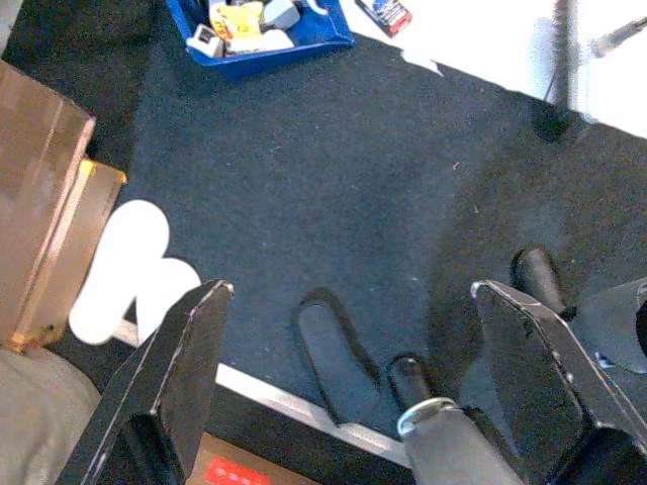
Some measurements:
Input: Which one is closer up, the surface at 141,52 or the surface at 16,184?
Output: The surface at 16,184
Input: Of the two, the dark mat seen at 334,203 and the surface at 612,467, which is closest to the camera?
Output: The surface at 612,467
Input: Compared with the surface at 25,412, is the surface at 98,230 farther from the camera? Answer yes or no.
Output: Yes
